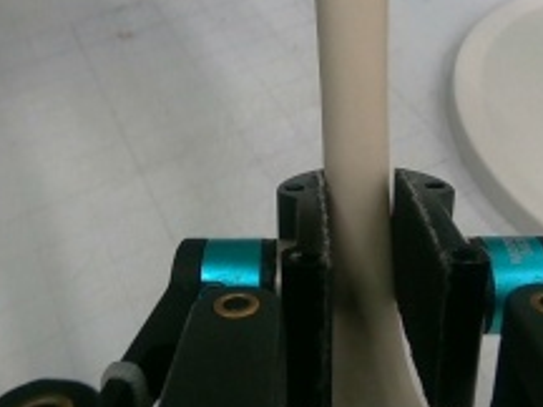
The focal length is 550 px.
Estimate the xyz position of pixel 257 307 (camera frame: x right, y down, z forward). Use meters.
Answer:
(-0.002, 0.013, 0.068)

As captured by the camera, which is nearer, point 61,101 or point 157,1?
point 61,101

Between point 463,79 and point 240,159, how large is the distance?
11.1 centimetres

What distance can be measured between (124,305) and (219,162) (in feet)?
0.245

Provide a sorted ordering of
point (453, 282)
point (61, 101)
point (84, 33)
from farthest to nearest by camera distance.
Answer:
1. point (84, 33)
2. point (61, 101)
3. point (453, 282)

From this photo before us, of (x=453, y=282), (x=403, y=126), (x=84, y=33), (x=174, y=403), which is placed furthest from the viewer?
(x=84, y=33)

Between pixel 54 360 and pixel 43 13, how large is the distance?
21.4 cm

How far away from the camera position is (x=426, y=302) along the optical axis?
8.2 centimetres

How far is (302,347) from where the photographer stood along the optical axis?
7.9 cm

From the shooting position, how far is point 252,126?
0.253m

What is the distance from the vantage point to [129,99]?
10.61 inches

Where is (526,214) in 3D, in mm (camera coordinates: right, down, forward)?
(99, 4, 205)

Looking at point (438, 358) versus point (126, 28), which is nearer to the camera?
point (438, 358)

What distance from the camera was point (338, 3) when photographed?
0.090 metres

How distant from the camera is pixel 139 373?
0.067 metres

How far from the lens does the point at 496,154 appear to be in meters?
0.222

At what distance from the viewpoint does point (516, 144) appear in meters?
0.224

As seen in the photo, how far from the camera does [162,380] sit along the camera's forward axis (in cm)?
7.2

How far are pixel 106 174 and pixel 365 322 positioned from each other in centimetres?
17.1

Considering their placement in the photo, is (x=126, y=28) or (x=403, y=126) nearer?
(x=403, y=126)

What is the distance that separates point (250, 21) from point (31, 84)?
0.119 meters

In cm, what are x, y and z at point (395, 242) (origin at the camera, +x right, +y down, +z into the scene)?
(2.3, 0.7, 10.0)

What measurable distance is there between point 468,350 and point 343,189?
1.33 inches
